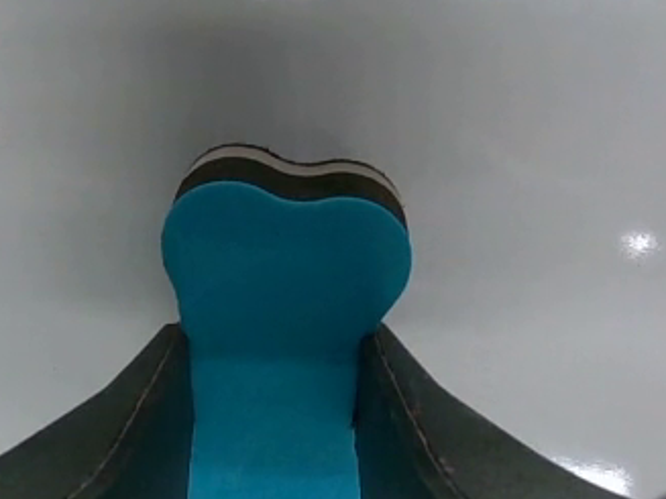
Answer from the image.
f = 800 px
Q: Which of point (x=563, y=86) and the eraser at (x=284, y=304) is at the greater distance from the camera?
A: point (x=563, y=86)
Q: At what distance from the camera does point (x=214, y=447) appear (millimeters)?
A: approx. 140 millimeters
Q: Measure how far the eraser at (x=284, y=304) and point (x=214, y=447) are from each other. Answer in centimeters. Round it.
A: approx. 3 centimeters
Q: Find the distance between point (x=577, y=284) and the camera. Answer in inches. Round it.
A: approx. 7 inches
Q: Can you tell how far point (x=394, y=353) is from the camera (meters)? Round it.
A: approx. 0.13 meters
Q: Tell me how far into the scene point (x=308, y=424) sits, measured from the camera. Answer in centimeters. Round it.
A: approx. 14 centimeters
